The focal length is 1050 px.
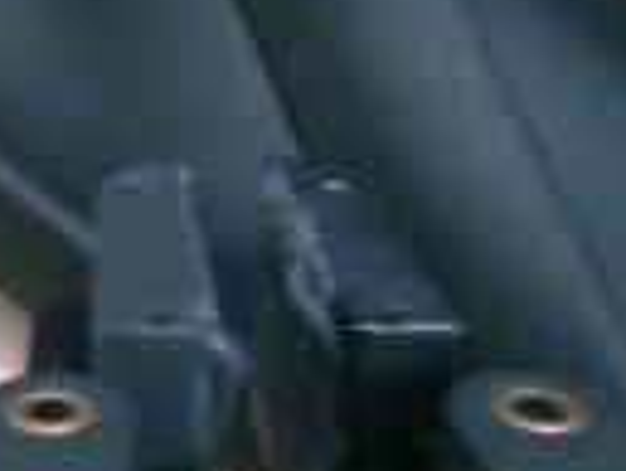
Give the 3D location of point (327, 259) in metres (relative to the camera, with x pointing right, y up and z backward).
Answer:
(0.001, -0.002, -0.082)

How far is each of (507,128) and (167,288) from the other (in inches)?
1.48

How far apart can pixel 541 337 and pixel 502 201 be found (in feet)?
0.04

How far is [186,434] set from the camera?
0.243ft

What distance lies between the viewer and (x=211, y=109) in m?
0.14

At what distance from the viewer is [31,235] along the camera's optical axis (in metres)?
0.12

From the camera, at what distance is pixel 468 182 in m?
0.10

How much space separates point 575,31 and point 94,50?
0.08 m

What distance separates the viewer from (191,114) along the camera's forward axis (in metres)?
0.14

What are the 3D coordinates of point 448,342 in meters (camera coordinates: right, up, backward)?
(0.009, -0.007, -0.076)

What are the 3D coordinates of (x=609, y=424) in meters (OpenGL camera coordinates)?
(0.019, -0.012, -0.074)

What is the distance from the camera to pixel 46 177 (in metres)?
0.12

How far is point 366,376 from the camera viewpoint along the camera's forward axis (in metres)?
0.07

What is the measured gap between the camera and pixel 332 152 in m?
0.10

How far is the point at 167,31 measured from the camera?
0.14 metres
